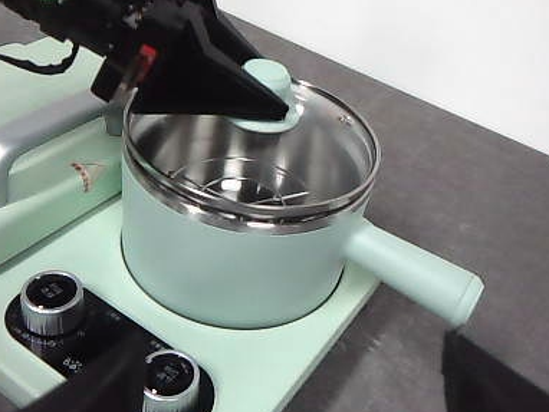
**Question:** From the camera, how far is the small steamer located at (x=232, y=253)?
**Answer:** 0.353 metres

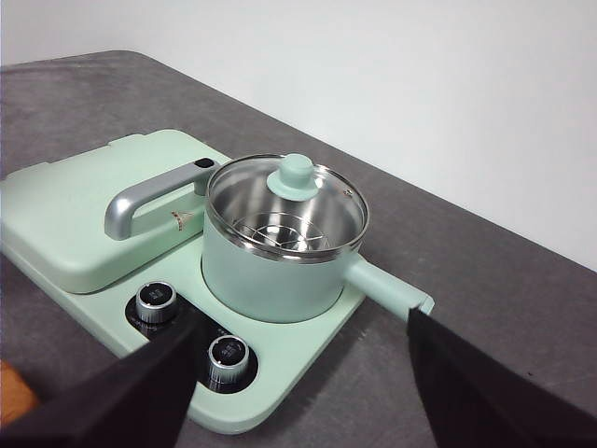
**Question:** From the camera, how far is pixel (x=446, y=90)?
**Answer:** 0.700 metres

